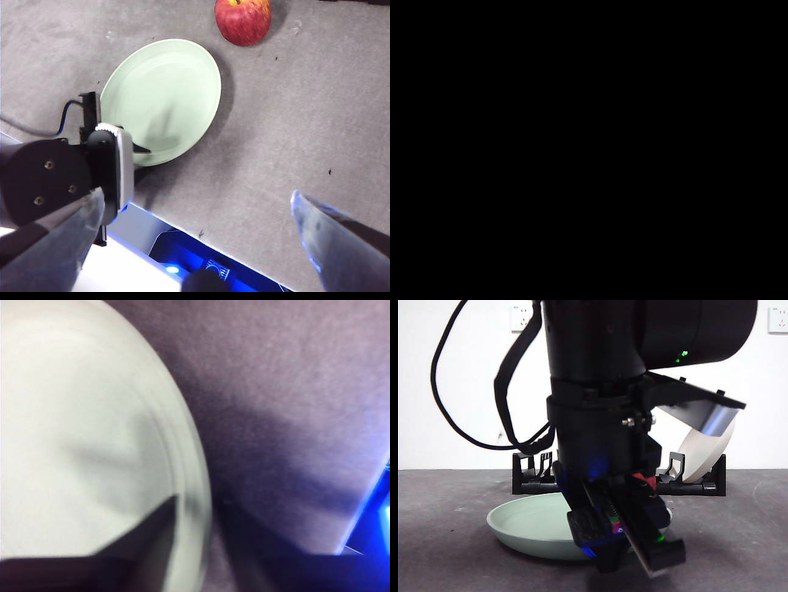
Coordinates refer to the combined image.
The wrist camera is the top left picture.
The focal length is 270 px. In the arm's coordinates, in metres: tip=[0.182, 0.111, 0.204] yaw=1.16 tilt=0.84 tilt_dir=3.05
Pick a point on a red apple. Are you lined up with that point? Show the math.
Red apple: pixel (242, 20)
Going straight down, the gripper lands at: (258, 236)
Error right in the picture ~ 0.010 m (measured parallel to the ground, though from here the point appears left of the landing spot)
Error up in the picture ~ 0.249 m
Picture right, in the arm's axes = (cos(yaw), sin(yaw)) = (cos(1.16), sin(1.16)) = (0.399, 0.917)
Picture up, in the arm's axes = (-sin(yaw), cos(yaw)) = (-0.917, 0.399)
Move = error right * picture right + error up * picture up = 0.010 * (0.399, 0.917) + 0.249 * (-0.917, 0.399) = (-0.224, 0.109) m
Target = tip + move = (0.182, 0.111) + (-0.224, 0.109) = (-0.042, 0.220) m
Distance to move = sqrt((-0.224)**2 + 0.109**2) = 0.249 m
Lined up (within 0.02 m)? 0.249 >= 0.02, so no
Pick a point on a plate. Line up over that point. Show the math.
Plate: pixel (164, 91)
Going straight down, the gripper lands at: (258, 236)
Error right in the picture ~ -0.124 m
Error up in the picture ~ 0.215 m
Picture right, in the arm's axes = (cos(yaw), sin(yaw)) = (cos(1.16), sin(1.16)) = (0.399, 0.917)
Picture up, in the arm's axes = (-sin(yaw), cos(yaw)) = (-0.917, 0.399)
Move = error right * picture right + error up * picture up = -0.124 * (0.399, 0.917) + 0.215 * (-0.917, 0.399) = (-0.247, -0.028) m
Target = tip + move = (0.182, 0.111) + (-0.247, -0.028) = (-0.065, 0.083) m
Distance to move = sqrt((-0.247)**2 + (-0.028)**2) = 0.249 m
Lined up before moving (within 0.02 m)? 0.249 >= 0.02, so no
